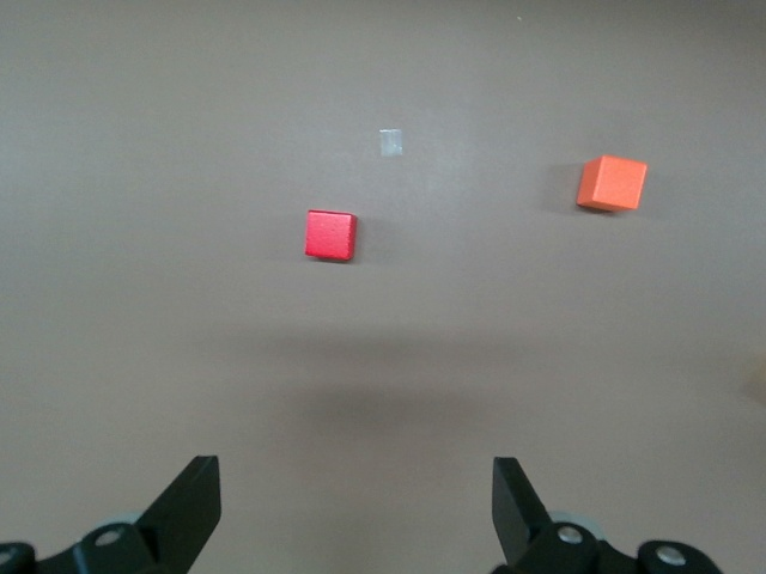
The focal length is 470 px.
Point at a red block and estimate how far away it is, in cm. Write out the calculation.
Location: (332, 234)
Edge pixels: (306, 234), (356, 238)
Size in the image = √((356 − 306)² + (238 − 234)²) = 50 px
Actual size ≈ 5.4 cm
Depth = focal length × actual size ÷ size in the image = 470 × 5.4 ÷ 50 = 50.8 cm
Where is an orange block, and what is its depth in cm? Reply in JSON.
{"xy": [611, 182], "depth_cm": 48.5}
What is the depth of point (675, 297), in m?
0.55
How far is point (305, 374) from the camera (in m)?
0.57
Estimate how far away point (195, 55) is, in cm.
52.9
